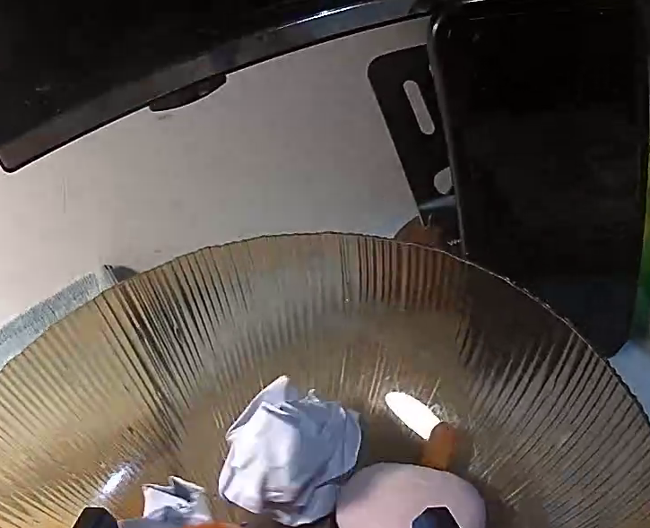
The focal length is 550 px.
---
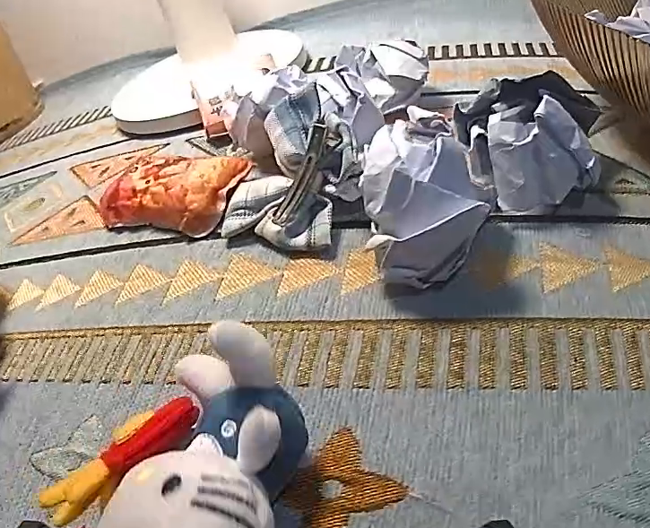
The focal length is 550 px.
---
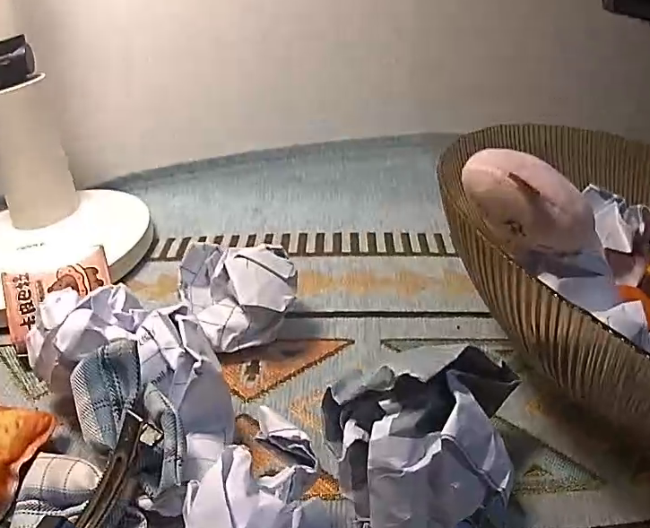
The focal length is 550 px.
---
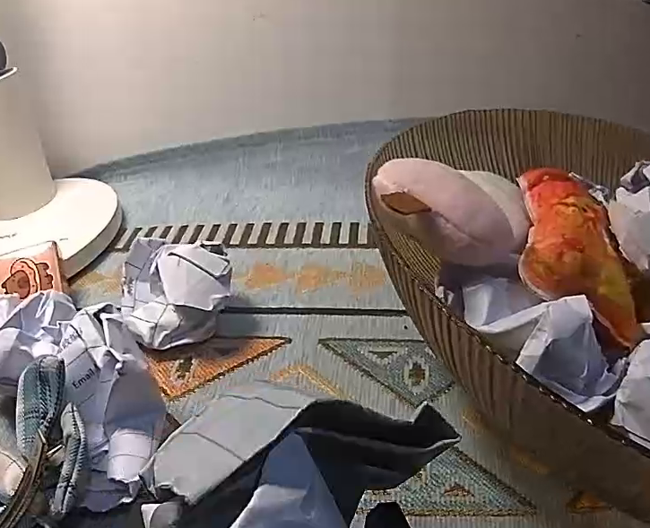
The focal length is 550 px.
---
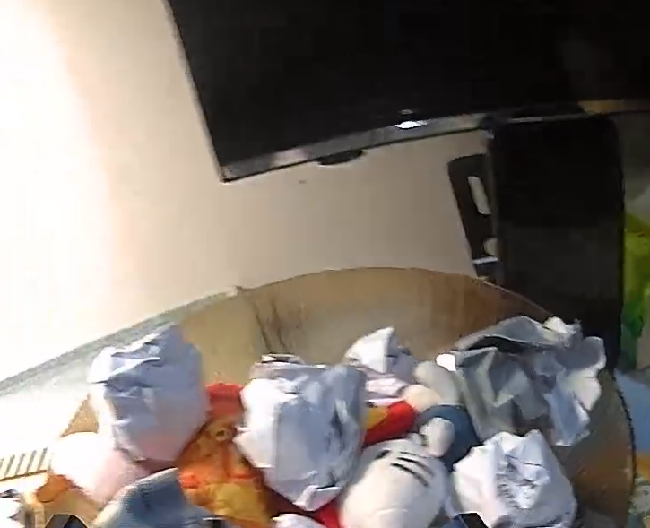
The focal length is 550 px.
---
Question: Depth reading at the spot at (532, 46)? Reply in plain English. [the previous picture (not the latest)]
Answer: Looks like 0.343 m.

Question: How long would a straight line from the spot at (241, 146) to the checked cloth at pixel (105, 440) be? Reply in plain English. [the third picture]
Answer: About 0.279 m apart.

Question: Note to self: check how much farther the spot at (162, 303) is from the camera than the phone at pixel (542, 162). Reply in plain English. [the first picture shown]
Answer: I'd say 0.058 m.

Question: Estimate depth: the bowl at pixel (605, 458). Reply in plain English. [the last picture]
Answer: The camera is 0.198 m from the bowl at pixel (605, 458).

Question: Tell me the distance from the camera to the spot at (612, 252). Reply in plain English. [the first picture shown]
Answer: Depth: 0.202 m.

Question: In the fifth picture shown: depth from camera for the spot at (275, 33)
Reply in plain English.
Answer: Estimated at 0.249 m.

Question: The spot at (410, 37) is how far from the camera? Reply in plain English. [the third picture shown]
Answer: Roughly 0.364 m.

